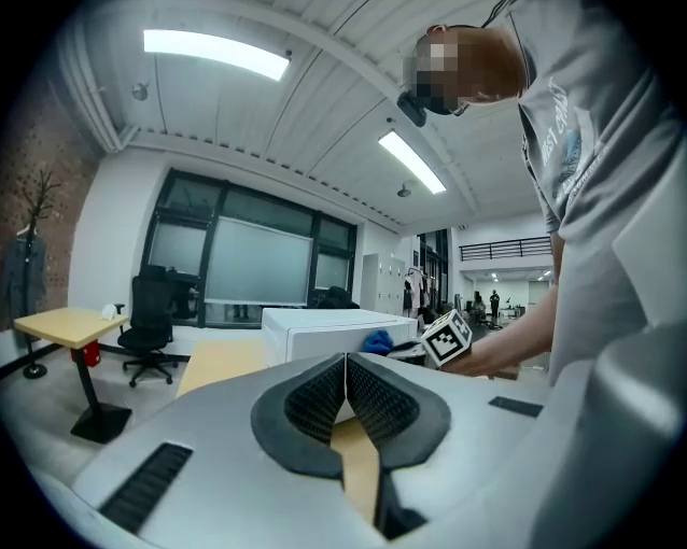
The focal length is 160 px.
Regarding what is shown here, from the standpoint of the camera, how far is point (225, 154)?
5.535ft

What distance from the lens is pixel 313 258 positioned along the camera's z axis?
296.5cm

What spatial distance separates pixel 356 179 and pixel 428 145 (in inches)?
47.64

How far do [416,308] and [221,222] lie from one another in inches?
170.93

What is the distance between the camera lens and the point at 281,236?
2.669 m

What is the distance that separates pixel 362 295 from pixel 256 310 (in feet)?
6.309

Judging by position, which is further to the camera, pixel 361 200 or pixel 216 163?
pixel 361 200

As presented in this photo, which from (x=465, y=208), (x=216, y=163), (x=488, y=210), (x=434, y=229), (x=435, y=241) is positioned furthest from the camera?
(x=435, y=241)

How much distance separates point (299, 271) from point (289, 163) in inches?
71.12

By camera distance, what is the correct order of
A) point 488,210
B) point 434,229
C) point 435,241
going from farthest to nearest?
1. point 435,241
2. point 434,229
3. point 488,210

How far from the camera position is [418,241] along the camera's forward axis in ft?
14.855

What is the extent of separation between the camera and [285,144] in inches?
69.08

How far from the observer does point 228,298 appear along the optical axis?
7.035ft

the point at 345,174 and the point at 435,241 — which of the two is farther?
the point at 435,241

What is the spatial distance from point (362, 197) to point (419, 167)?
1543 mm

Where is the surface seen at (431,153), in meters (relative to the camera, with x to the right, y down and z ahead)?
(1.131, -1.567, 1.656)

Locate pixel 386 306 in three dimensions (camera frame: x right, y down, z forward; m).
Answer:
(0.807, 0.606, 3.001)

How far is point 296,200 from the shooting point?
272.7 cm

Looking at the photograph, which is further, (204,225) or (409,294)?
(409,294)

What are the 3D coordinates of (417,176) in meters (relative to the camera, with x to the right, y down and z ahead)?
(0.887, -1.189, 1.682)

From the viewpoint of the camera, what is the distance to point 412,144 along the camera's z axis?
1589 mm

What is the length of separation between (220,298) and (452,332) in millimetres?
2726

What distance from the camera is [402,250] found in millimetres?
4054
